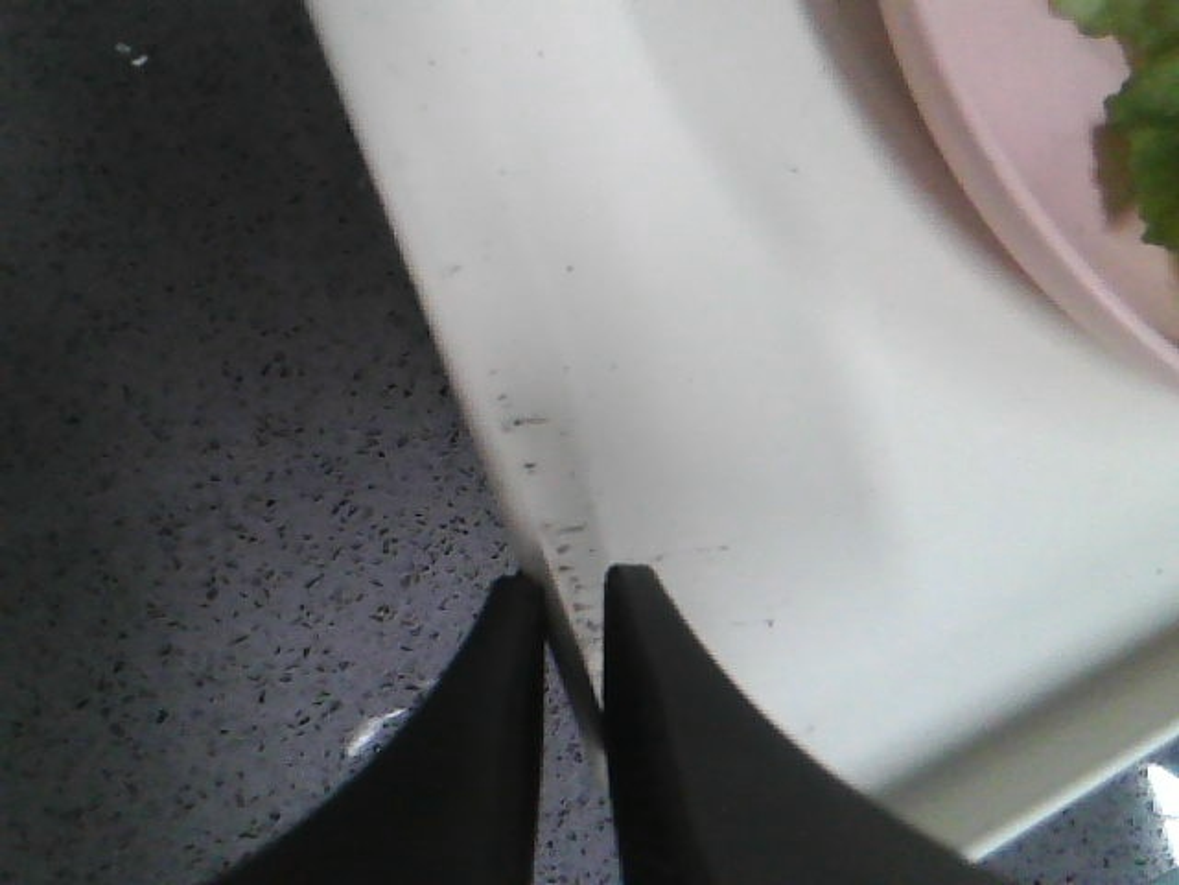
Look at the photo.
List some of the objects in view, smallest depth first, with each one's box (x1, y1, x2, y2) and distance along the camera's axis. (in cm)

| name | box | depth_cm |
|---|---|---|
| white tray | [309, 0, 1179, 856] | 16.3 |
| pink plate | [881, 0, 1179, 380] | 17.2 |
| green leafy vegetable | [1052, 0, 1179, 253] | 17.4 |

